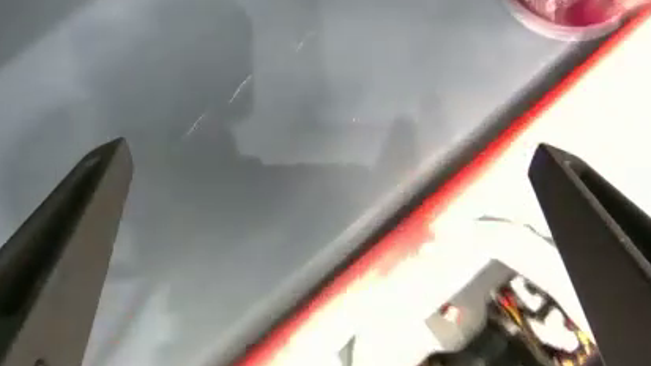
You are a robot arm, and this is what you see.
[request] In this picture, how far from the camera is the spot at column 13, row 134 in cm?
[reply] 19.7 cm
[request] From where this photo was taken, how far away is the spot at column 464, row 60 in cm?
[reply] 22.2 cm
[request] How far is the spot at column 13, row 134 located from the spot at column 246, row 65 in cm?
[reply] 9.7 cm
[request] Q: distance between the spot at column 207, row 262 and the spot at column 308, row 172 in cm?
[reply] 5.3 cm
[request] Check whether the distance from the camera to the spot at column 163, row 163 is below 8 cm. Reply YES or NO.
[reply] NO
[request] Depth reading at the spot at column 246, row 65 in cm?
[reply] 21.2 cm
